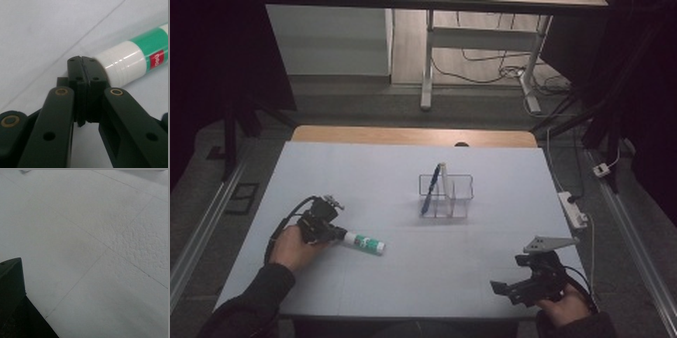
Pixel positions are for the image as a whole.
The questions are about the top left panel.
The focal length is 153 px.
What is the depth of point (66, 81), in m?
0.09
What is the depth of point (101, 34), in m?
0.11
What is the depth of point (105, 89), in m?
0.08
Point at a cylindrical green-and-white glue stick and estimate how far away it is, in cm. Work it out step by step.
Pixel: (163, 49)
Opposite edges: (151, 29), (167, 62)
Size in pixels = sqrt((167 - 151)^2 + (62 - 29)^2) = 37 px
Real size: about 2.7 cm
Depth = focal length * real size / size in pixels = 153 * 2.7 / 37 = 11.2 cm
